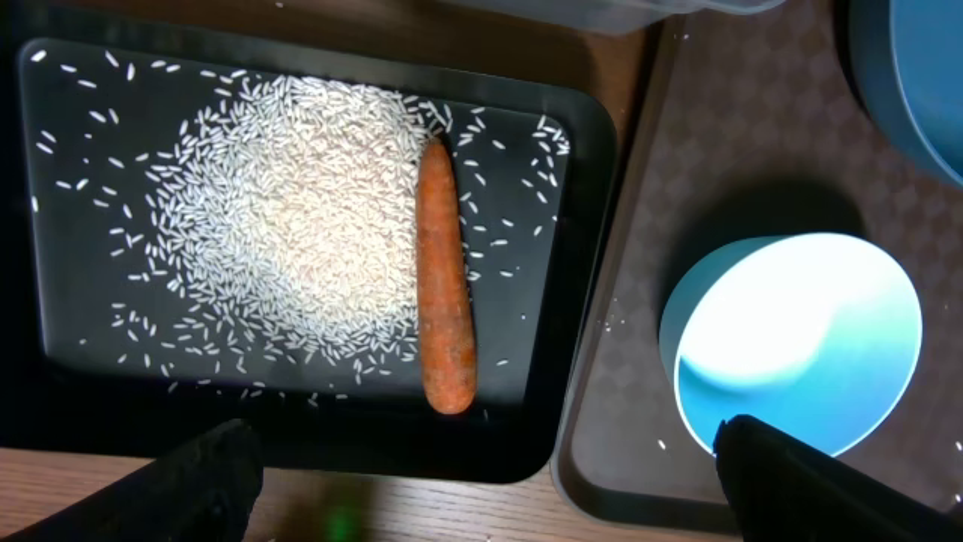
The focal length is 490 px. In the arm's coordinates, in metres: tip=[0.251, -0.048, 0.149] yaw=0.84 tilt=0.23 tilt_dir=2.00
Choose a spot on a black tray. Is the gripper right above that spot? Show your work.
Black tray: at (75, 408)
Spot straight below the gripper: (455, 272)
Error right in the image ≈ -0.190 m
Error up in the image ≈ -0.073 m
Image right, in the arm's axes = (cos(yaw), sin(yaw)) = (cos(0.84), sin(0.84)) = (0.667, 0.745)
Image up, in the arm's axes = (-sin(yaw), cos(yaw)) = (-0.745, 0.667)
Move = error right · image right + error up · image up = -0.190 · (0.667, 0.745) + (-0.073) · (-0.745, 0.667) = (-0.072, -0.190) m
Goal = tip + move = (0.251, -0.048) + (-0.072, -0.190) = (0.179, -0.238) m
Length of the move = √((-0.072)² + (-0.190)²) = 0.203 m
Lined up (within 0.02 m)? 0.203 ≥ 0.02, so no
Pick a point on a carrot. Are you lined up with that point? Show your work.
Carrot: at (446, 333)
Spot straight below the gripper: (455, 272)
Error right in the image ≈ -0.005 m
Error up in the image ≈ -0.029 m
Image right, in the arm's axes = (cos(yaw), sin(yaw)) = (cos(0.84), sin(0.84)) = (0.667, 0.745)
Image up, in the arm's axes = (-sin(yaw), cos(yaw)) = (-0.745, 0.667)
Move = error right · image right + error up · image up = -0.005 · (0.667, 0.745) + (-0.029) · (-0.745, 0.667) = (0.018, -0.023) m
Goal = tip + move = (0.251, -0.048) + (0.018, -0.023) = (0.269, -0.071) m
Length of the move = √(0.018² + (-0.023)²) = 0.029 m
Lined up (within 0.02 m)? 0.029 ≥ 0.02, so no
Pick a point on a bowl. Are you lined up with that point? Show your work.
Bowl: at (790, 331)
Spot straight below the gripper: (455, 272)
Error right in the image ≈ 0.185 m
Error up in the image ≈ -0.040 m
Image right, in the arm's axes = (cos(yaw), sin(yaw)) = (cos(0.84), sin(0.84)) = (0.667, 0.745)
Image up, in the arm's axes = (-sin(yaw), cos(yaw)) = (-0.745, 0.667)
Move = error right · image right + error up · image up = 0.185 · (0.667, 0.745) + (-0.040) · (-0.745, 0.667) = (0.153, 0.111) m
Goal = tip + move = (0.251, -0.048) + (0.153, 0.111) = (0.404, 0.063) m
Length of the move = √(0.153² + 0.111²) = 0.189 m
Lined up (within 0.02 m)? 0.189 ≥ 0.02, so no
